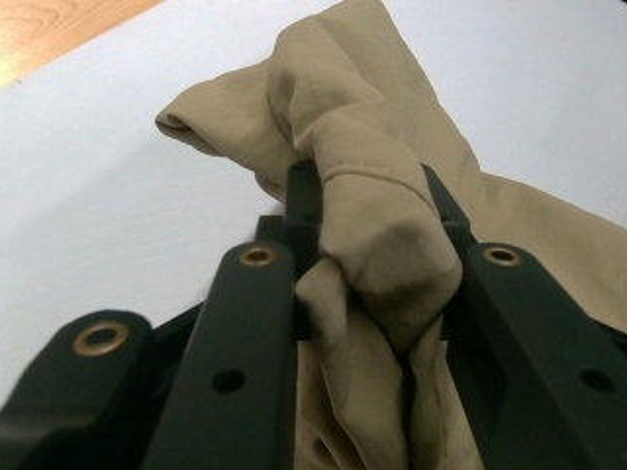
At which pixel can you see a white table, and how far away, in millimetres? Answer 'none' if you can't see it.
59,196, 194 mm
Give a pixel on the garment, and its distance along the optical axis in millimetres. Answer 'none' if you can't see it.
373,147, 90 mm
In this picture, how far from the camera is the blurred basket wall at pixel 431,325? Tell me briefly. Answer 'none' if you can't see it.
none
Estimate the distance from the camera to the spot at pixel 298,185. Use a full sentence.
The camera is separated from the spot at pixel 298,185 by 105 mm.
